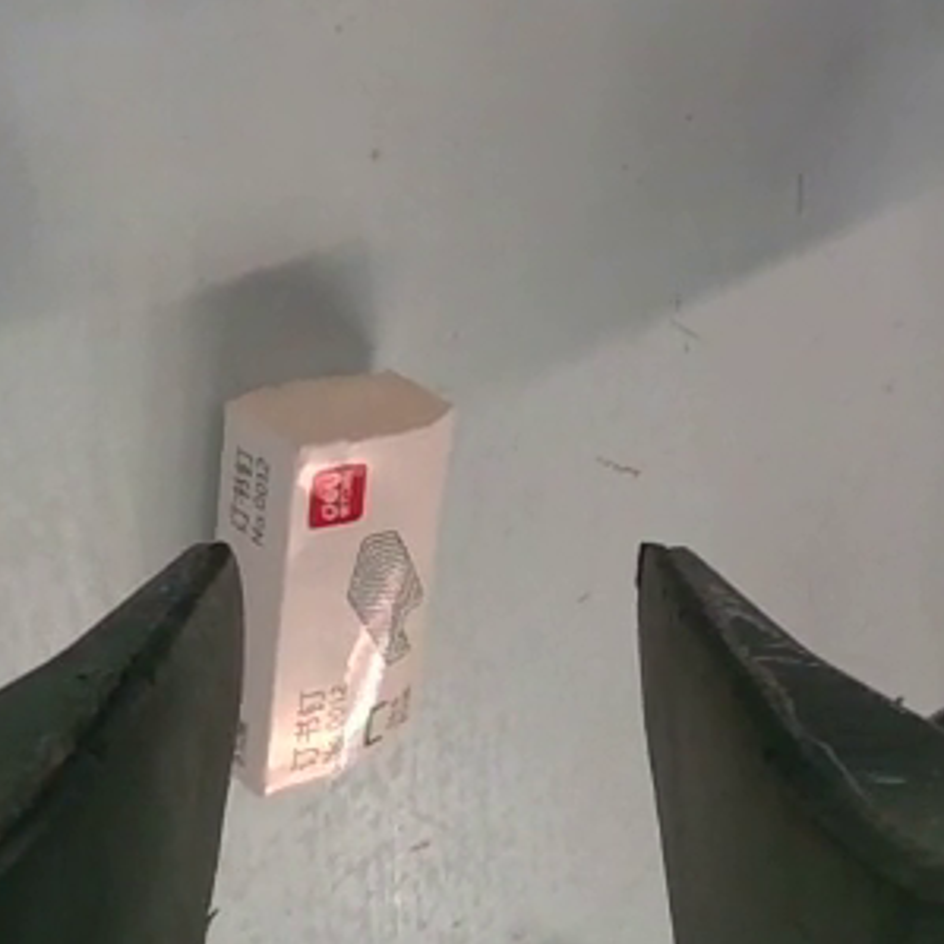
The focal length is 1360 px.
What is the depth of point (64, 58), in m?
0.149
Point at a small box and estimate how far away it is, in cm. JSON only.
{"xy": [336, 446], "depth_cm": 17.3}
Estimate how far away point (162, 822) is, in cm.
10.5
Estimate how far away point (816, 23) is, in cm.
25.3
